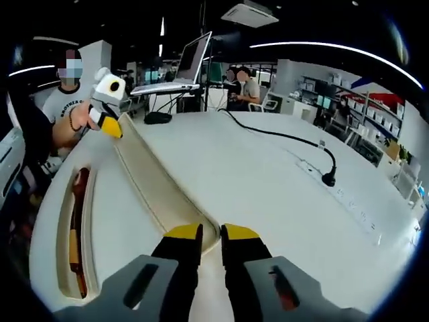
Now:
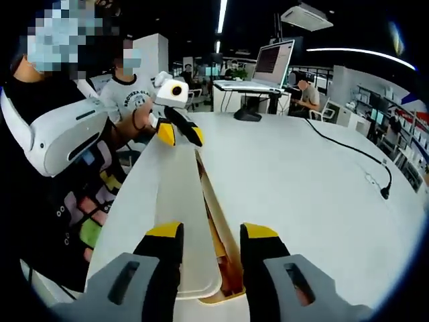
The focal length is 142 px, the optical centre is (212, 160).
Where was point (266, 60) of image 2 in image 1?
[188, 57]
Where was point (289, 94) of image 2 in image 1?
[225, 90]
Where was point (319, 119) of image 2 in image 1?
[259, 110]
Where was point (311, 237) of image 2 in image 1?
hidden
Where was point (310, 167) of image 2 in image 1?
[207, 165]
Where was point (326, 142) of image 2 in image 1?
[248, 133]
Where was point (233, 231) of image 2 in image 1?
[97, 244]
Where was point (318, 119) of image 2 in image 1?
[259, 110]
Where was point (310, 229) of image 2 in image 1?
hidden
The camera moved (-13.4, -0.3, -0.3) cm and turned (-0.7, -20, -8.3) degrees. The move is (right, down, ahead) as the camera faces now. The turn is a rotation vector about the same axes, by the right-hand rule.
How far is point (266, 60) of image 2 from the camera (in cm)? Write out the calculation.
In image 1: (188, 57)
Lens distortion: too large to triangulate
Depth ≈ 57.8 cm
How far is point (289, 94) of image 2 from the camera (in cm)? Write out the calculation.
In image 1: (225, 90)
Lens distortion: too large to triangulate
Depth ≈ 162.4 cm
